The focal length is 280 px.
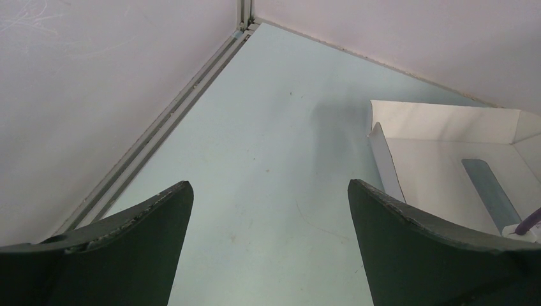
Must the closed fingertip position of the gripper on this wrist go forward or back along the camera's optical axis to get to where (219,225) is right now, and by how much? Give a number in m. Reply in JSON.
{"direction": "forward", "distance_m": 0.227}

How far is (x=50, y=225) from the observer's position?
379 millimetres

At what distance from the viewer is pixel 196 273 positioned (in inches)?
13.51

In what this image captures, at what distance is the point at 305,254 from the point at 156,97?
36.6cm

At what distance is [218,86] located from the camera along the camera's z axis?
513mm

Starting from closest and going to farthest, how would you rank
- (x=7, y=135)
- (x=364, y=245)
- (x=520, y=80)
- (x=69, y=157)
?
(x=364, y=245)
(x=7, y=135)
(x=69, y=157)
(x=520, y=80)

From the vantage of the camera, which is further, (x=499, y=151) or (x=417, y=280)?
(x=499, y=151)

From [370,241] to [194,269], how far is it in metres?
0.289

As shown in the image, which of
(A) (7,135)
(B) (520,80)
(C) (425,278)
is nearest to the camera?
(C) (425,278)

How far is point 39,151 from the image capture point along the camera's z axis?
0.322 m

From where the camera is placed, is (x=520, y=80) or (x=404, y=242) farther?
(x=520, y=80)

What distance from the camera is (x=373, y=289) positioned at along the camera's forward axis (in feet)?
0.378

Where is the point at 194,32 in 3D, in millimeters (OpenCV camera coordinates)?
(-148, -228, 517)

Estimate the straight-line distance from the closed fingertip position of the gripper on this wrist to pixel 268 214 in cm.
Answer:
25.3

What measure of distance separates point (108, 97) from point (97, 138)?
2.45 inches

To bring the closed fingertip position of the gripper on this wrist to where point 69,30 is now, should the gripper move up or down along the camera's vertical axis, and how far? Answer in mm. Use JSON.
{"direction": "up", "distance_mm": 155}

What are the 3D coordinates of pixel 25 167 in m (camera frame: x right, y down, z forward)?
(-0.286, 0.017, 0.315)

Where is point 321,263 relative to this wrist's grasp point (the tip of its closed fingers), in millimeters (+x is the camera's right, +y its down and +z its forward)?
(67, 128, 216)

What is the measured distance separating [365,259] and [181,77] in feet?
1.666

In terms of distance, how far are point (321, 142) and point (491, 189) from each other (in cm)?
26.1

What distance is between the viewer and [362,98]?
53.8cm

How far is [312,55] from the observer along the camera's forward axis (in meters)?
0.592

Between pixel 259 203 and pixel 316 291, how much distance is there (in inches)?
5.40

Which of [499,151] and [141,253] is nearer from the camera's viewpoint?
[141,253]

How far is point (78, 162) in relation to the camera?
38.3 cm

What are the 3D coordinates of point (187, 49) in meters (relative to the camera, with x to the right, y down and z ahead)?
(-0.162, -0.197, 0.518)

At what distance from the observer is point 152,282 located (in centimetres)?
10.0
